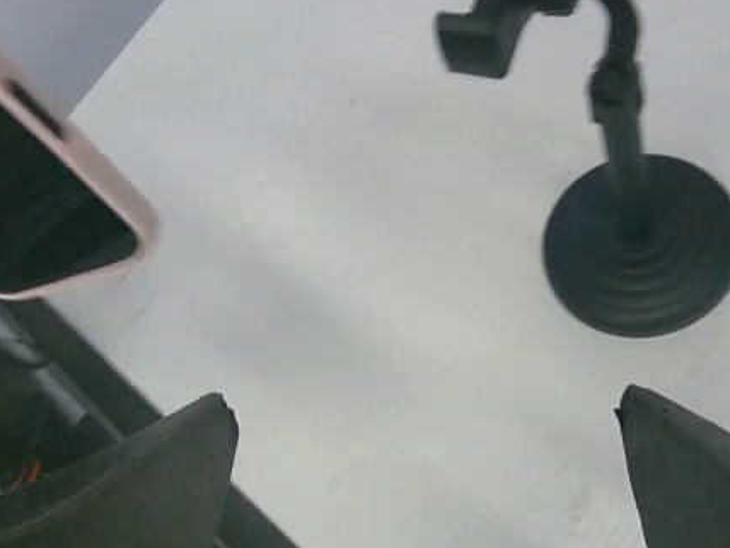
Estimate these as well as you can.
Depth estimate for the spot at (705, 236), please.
About 13.7 in.
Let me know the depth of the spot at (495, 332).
About 15.3 in.
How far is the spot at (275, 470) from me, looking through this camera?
About 16.3 in.
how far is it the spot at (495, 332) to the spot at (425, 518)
About 4.5 in.
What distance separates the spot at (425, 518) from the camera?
About 14.2 in.
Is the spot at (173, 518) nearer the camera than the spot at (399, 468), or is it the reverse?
The spot at (173, 518).
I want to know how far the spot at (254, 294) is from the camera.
About 19.0 in.
